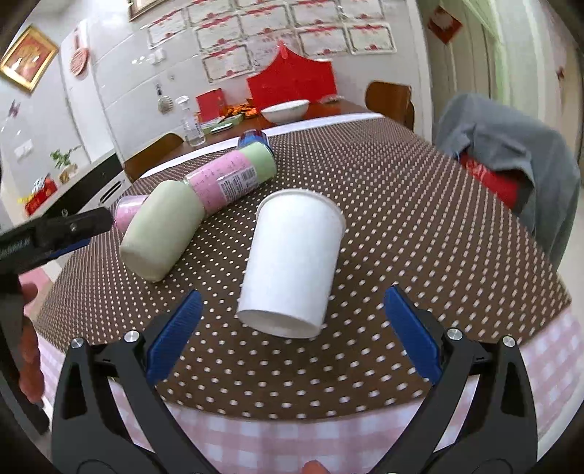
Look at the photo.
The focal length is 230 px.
- pixel column 430, row 96 distance to camera: 107.5 centimetres
- pixel column 216, row 259 distance to camera: 23.3 centimetres
- pixel column 267, row 275 distance to camera: 12.9 centimetres
